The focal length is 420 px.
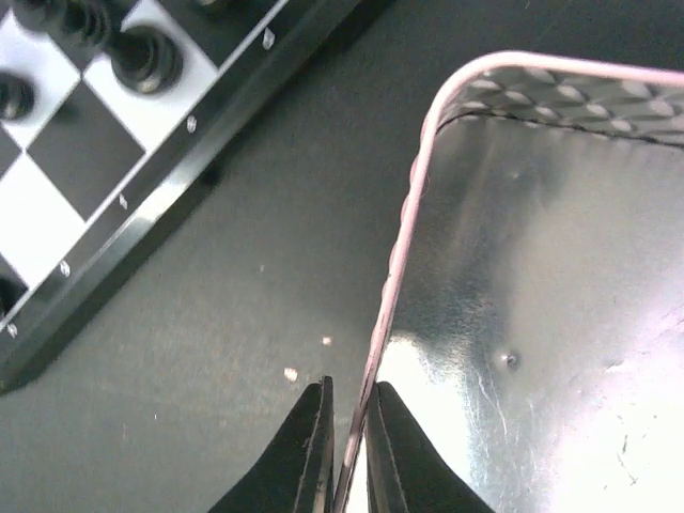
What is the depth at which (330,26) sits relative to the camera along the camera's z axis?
0.111 metres

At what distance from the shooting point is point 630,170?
0.110m

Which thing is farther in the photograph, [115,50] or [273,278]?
[273,278]

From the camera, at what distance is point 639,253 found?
0.111 meters

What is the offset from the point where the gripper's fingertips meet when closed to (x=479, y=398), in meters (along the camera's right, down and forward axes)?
(0.040, 0.009, 0.029)

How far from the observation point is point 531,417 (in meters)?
0.122

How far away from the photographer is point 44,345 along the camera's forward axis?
0.144 m

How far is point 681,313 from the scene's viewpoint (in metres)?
0.111

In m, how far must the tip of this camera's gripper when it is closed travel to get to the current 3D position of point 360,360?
0.037

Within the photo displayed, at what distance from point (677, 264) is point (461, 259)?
56mm

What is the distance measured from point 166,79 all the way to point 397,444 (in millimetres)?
111

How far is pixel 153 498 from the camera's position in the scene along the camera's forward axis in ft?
0.508

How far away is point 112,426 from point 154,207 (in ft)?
0.291

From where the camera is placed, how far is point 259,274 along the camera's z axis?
13.6cm

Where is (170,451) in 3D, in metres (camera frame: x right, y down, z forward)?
(-0.061, 0.071, 0.151)

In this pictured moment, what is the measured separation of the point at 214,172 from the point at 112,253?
41mm

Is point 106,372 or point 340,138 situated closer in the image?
point 340,138

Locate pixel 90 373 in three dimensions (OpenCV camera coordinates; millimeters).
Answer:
(-92, 43, 154)

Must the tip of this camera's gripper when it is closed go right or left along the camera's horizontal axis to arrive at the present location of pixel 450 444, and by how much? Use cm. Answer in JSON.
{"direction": "right", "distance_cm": 3.2}

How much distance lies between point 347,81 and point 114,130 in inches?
2.80

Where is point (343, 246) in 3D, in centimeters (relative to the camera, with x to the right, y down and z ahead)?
(0.2, -0.4, 13.0)

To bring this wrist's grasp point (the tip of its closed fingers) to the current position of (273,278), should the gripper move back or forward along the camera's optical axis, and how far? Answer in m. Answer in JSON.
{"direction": "forward", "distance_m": 0.040}

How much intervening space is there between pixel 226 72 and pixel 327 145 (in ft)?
0.115

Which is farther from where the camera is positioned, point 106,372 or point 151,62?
point 106,372

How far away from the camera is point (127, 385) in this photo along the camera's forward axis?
0.152 metres
